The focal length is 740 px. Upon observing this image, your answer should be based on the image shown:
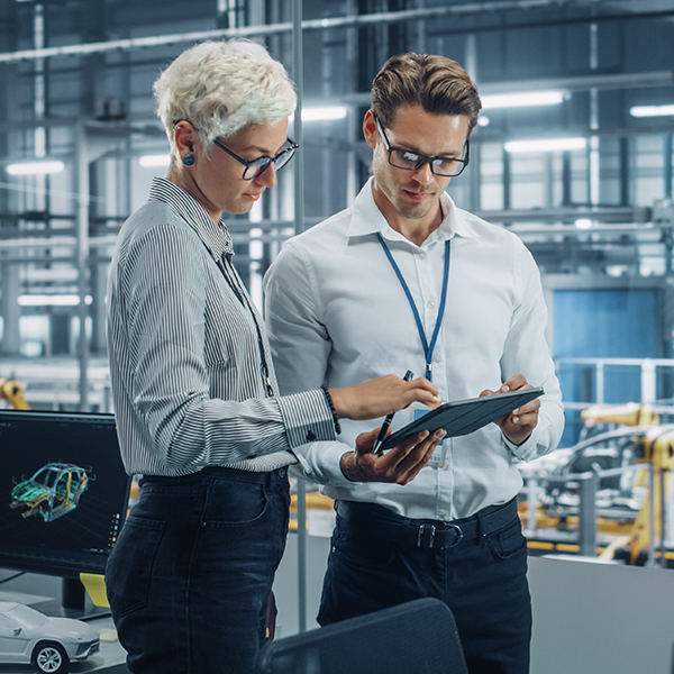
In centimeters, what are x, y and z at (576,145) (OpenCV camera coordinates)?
(324, -259, 1002)

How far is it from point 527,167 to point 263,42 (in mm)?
5989

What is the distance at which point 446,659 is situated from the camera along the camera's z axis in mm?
822

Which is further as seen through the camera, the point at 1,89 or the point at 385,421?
the point at 1,89

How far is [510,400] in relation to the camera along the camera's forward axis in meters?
1.01

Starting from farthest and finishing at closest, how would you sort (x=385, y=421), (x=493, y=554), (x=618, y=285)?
(x=618, y=285) > (x=493, y=554) > (x=385, y=421)

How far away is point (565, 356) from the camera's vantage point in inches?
388

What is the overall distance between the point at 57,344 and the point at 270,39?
6241mm

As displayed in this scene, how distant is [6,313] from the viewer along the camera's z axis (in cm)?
1080

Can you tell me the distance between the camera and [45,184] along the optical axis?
12148mm

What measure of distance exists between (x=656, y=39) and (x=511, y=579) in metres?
11.8

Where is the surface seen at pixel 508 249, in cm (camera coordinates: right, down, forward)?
(31, -16, 134)

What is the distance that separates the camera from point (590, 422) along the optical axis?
5.75m

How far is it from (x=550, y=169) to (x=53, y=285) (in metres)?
8.12

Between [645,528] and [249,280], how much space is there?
6534mm

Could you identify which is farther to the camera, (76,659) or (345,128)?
(345,128)

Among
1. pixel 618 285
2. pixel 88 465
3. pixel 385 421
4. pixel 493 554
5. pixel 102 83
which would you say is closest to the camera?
pixel 385 421

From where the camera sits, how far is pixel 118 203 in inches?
472

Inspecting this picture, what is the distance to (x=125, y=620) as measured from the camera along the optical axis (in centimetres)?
93

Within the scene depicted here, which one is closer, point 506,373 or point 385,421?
point 385,421

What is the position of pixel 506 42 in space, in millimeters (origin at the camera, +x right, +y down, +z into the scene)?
(2692, -4695, 11789)

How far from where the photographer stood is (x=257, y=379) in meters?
0.98

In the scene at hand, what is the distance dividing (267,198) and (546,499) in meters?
4.56
